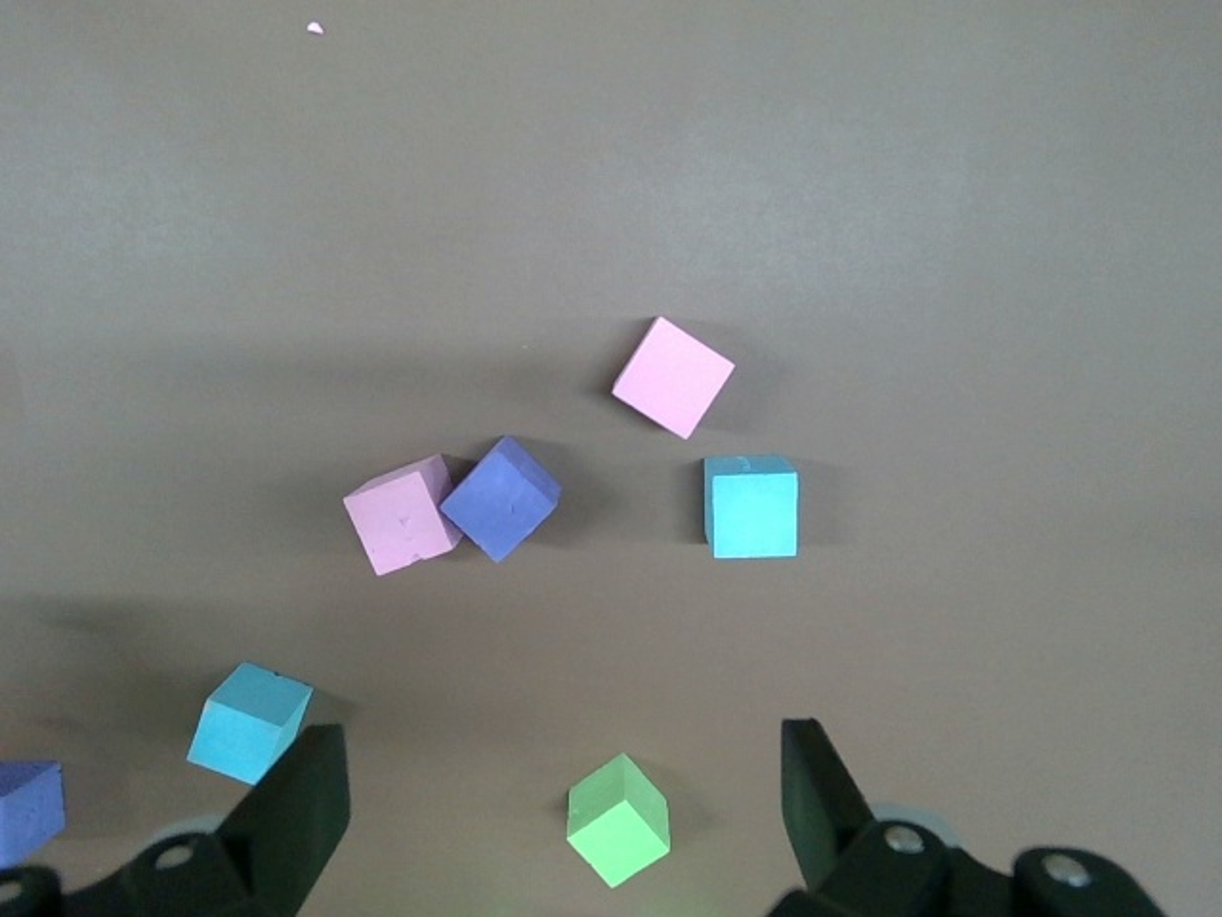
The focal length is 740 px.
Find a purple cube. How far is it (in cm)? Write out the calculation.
Pixel: (31, 784)
Opposite edges: (32, 763), (32, 853)
Size in pixels = 853 − 763 = 90 px
Real size ≈ 7.1 cm
Depth = focal length × real size ÷ size in pixels = 740 × 7.1 ÷ 90 = 58.4 cm
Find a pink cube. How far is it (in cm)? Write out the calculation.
Pixel: (673, 377)
Opposite edges: (634, 353), (711, 403)
Size in pixels = √((711 − 634)² + (403 − 353)²) = 92 px
Real size ≈ 6.1 cm
Depth = focal length × real size ÷ size in pixels = 740 × 6.1 ÷ 92 = 49.1 cm
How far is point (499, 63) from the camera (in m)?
0.504
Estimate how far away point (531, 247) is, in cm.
53.1
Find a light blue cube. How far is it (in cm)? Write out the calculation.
Pixel: (749, 488)
Opposite edges: (705, 507), (797, 507)
Size in pixels = 797 − 705 = 92 px
Real size ≈ 6.3 cm
Depth = focal length × real size ÷ size in pixels = 740 × 6.3 ÷ 92 = 50.7 cm
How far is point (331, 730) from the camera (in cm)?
14.4
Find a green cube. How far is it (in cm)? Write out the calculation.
Pixel: (617, 810)
Opposite edges: (588, 778), (647, 865)
Size in pixels = √((647 − 588)² + (865 − 778)²) = 105 px
Real size ≈ 8.1 cm
Depth = focal length × real size ÷ size in pixels = 740 × 8.1 ÷ 105 = 57.1 cm
